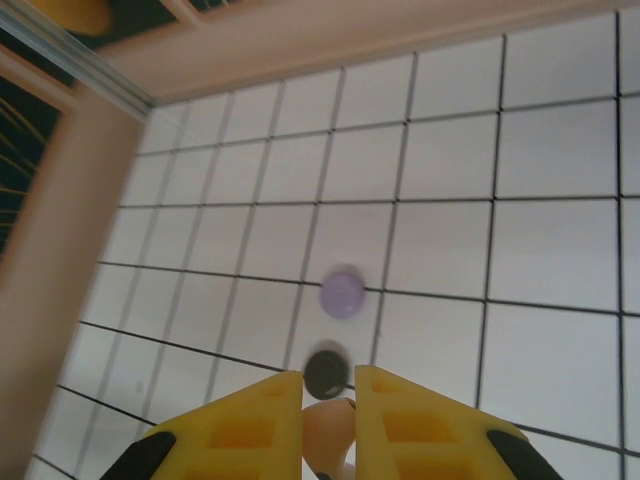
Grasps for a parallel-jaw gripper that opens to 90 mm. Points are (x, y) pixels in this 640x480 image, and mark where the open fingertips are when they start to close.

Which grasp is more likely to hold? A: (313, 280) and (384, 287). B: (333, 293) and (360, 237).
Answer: A

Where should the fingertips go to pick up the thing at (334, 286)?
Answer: [[331, 326], [358, 267]]

